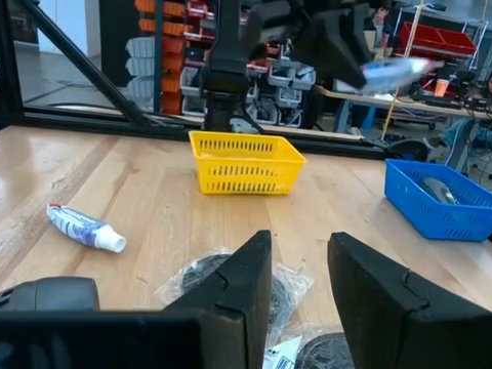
the yellow bin at pixel (247, 163) axial distance ahead of gripper ... 0.320 meters
required lateral move for the blue bin at pixel (463, 221) ... Right
lateral correction for the yellow bin at pixel (247, 163) ... Left 0.036 meters
remaining end effector advance to the blue bin at pixel (463, 221) ... 0.272 meters
